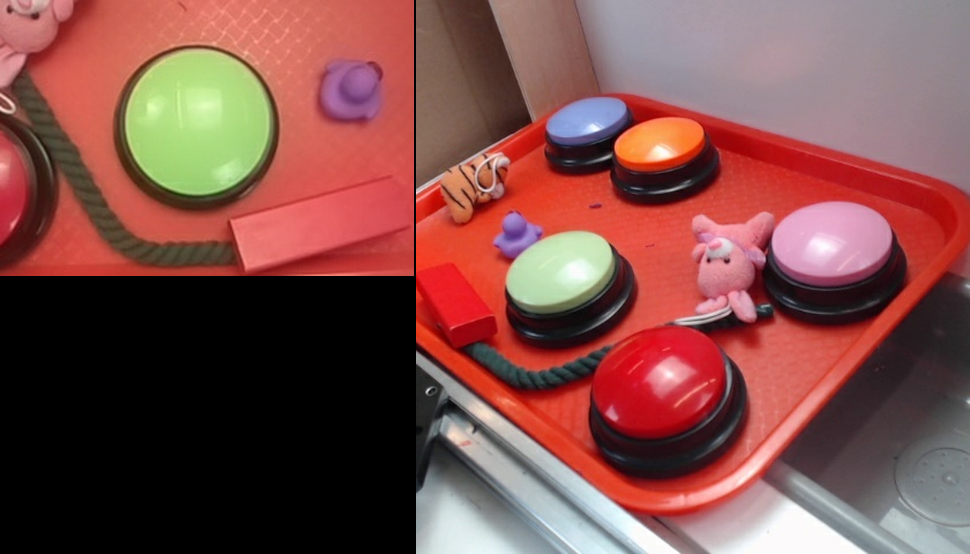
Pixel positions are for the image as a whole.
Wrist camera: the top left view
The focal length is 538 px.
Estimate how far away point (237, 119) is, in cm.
26.2
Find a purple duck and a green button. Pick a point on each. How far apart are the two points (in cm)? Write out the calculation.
Purple duck: at (351, 90), depth ≈ 27.1 cm
Green button: at (197, 127), depth ≈ 26.2 cm
Offset across the image ≈ 8.1 cm
Depth offset = 27.1 - 26.2 = 0.9 cm
Distance = √(offset across the image² + depth offset²) = √(8.1² + 0.9²) = 8.1 cm
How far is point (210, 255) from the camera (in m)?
0.285
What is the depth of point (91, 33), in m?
0.293
